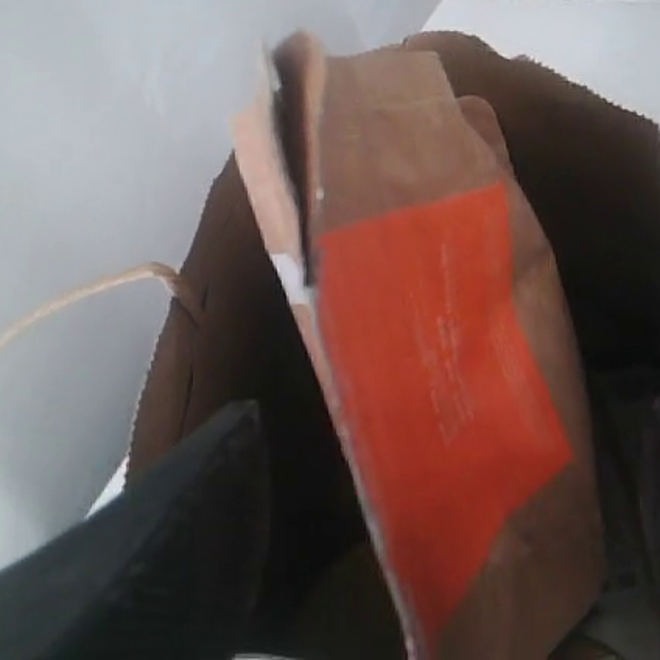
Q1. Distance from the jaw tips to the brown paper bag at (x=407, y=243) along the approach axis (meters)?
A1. Looks like 0.028 m.

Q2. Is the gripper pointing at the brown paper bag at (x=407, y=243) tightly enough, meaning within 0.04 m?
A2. Yes.

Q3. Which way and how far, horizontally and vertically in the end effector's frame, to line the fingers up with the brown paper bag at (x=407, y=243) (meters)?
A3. You'd move 0.009 m to the left and 0.025 m up.

